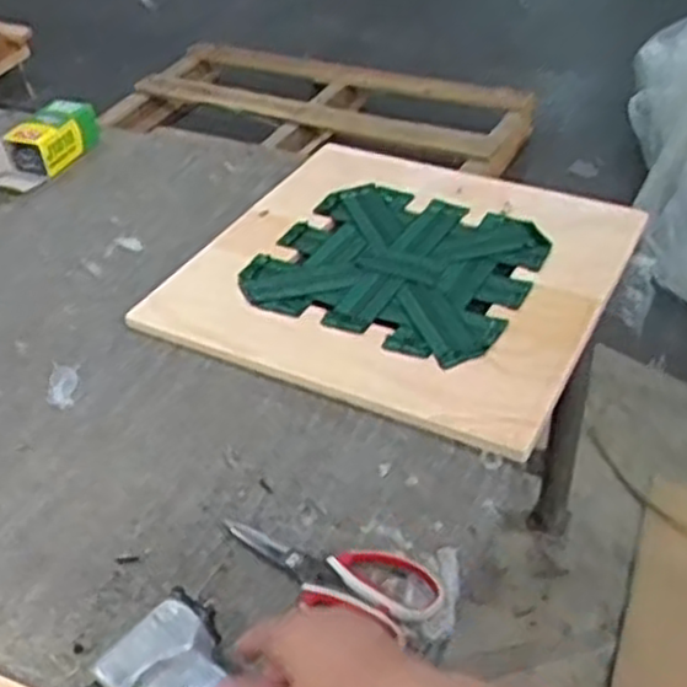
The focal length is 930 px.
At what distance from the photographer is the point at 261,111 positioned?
228.7 cm

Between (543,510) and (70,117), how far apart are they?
858mm

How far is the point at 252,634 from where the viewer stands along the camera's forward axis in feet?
1.97

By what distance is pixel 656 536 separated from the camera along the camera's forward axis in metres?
1.33

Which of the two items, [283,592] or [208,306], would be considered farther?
[208,306]

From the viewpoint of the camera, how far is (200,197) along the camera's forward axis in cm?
118.3

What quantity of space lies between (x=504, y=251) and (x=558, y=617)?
53.7cm

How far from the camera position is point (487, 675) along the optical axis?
3.949ft

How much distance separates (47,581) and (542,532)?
825 mm

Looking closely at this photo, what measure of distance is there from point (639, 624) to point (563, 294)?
53.6 centimetres

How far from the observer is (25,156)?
1.22 metres

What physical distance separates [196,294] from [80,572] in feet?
1.13

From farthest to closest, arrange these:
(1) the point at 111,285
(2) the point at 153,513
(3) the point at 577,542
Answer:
(3) the point at 577,542 > (1) the point at 111,285 > (2) the point at 153,513

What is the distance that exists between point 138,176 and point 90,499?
521 mm

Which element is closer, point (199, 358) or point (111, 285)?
point (199, 358)

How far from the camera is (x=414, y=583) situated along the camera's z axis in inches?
27.83

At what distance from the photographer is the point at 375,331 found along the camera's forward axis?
922 millimetres

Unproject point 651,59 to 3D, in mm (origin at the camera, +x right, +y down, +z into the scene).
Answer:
(733, -674, 2273)

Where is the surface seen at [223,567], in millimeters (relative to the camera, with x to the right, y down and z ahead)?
(-96, 178, 735)

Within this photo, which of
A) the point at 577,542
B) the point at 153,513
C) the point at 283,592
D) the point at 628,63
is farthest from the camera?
the point at 628,63

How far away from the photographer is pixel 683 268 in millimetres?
1747

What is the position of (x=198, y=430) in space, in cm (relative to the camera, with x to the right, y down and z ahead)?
(-13.4, 8.1, 85.7)

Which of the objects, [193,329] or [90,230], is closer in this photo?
[193,329]
